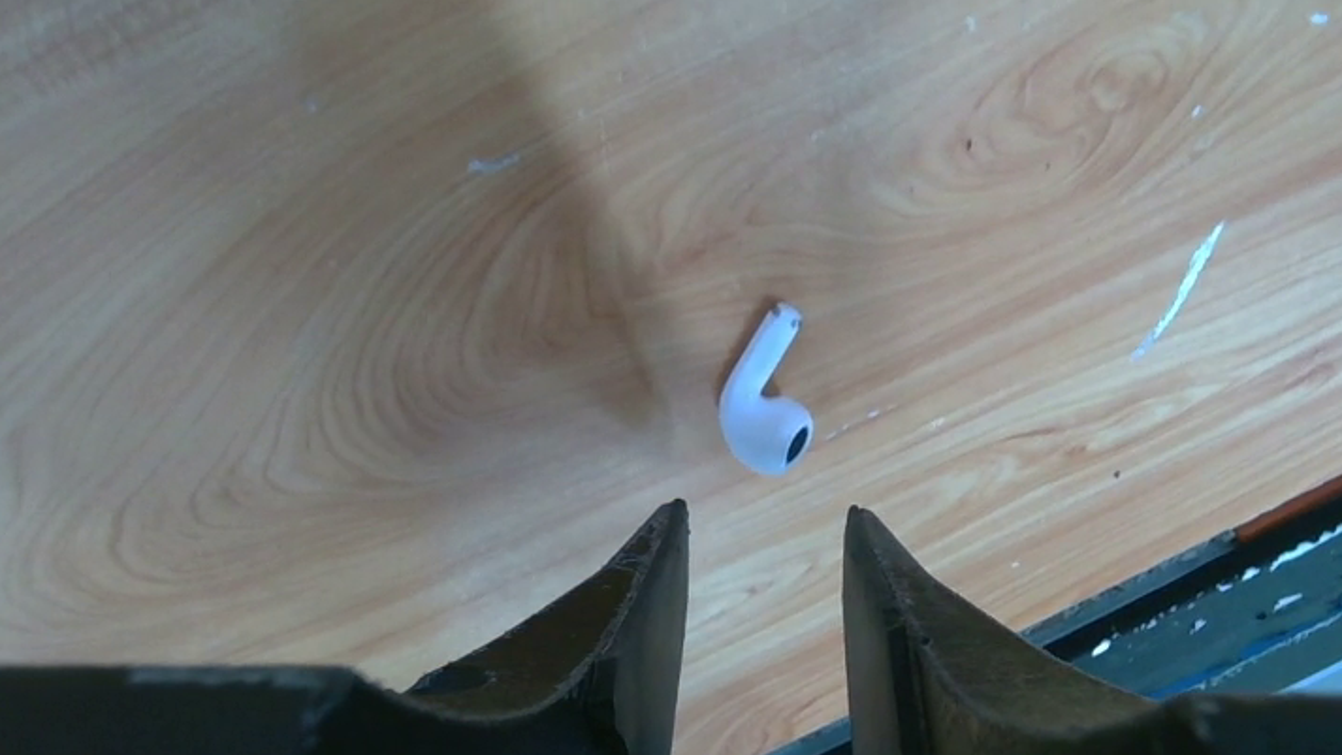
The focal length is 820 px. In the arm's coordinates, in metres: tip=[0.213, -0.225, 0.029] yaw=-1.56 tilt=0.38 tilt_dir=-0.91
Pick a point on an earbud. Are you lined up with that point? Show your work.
Earbud: at (766, 422)
Going straight down, the gripper lands at: (732, 450)
Error right in the image ≈ 0.004 m
Error up in the image ≈ 0.015 m
Image right, in the arm's axes = (cos(yaw), sin(yaw)) = (cos(-1.56), sin(-1.56)) = (0.011, -1.000)
Image up, in the arm's axes = (-sin(yaw), cos(yaw)) = (1.000, 0.011)
Move = error right × image right + error up × image up = 0.004 × (0.011, -1.000) + 0.015 × (1.000, 0.011) = (0.015, -0.004) m
Goal = tip + move = (0.213, -0.225) + (0.015, -0.004) = (0.228, -0.229) m
Distance to move = √(0.015² + (-0.004)²) = 0.016 m
Lined up (within 0.02 m)? 0.016 < 0.02, so yes
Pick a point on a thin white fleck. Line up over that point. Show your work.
Thin white fleck: at (1205, 251)
Going straight down, the gripper lands at: (732, 450)
Error right in the image ≈ 0.104 m
Error up in the image ≈ 0.031 m
Image right, in the arm's axes = (cos(yaw), sin(yaw)) = (cos(-1.56), sin(-1.56)) = (0.011, -1.000)
Image up, in the arm's axes = (-sin(yaw), cos(yaw)) = (1.000, 0.011)
Move = error right × image right + error up × image up = 0.104 × (0.011, -1.000) + 0.031 × (1.000, 0.011) = (0.032, -0.104) m
Goal = tip + move = (0.213, -0.225) + (0.032, -0.104) = (0.245, -0.329) m
Distance to move = √(0.032² + (-0.104)²) = 0.109 m
Lined up before the move (within 0.02 m)? 0.109 ≥ 0.02, so no
